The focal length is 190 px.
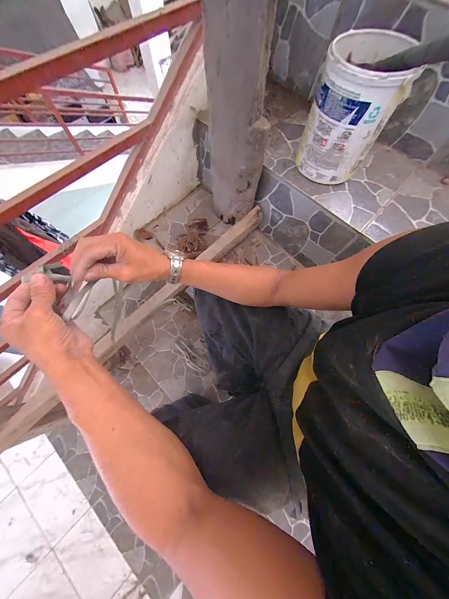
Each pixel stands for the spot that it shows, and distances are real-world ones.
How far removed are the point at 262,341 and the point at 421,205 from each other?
552mm

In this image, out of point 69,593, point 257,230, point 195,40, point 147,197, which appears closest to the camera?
point 195,40

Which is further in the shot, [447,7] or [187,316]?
[187,316]

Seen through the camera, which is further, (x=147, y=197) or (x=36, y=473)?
(x=36, y=473)

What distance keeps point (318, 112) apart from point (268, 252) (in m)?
0.373

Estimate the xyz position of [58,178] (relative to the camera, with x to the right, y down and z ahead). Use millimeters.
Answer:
(-417, -305, 481)

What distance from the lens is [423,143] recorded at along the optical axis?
0.504 meters

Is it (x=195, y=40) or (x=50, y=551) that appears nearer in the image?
(x=195, y=40)

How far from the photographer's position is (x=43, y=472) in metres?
1.162

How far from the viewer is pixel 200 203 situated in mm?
766

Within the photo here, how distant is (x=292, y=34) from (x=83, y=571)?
8.103 feet

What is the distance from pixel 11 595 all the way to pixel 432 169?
8.875 feet

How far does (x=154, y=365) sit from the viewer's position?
0.773 meters

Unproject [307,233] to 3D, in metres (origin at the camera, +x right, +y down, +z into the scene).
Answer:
(0.253, -0.201, 0.587)

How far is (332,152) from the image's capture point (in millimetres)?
439

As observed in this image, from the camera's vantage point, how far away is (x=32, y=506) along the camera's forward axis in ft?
3.735

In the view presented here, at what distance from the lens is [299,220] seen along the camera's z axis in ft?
1.881

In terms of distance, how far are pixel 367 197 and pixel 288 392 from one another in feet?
1.743

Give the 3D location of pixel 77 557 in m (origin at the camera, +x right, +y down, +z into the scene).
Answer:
(-0.832, 1.463, 1.086)

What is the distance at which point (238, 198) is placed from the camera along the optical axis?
0.599m

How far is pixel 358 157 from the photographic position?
1.472 ft

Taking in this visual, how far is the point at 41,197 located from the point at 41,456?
1.562 metres

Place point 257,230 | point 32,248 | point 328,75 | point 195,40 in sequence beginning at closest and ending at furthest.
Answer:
point 328,75
point 195,40
point 257,230
point 32,248
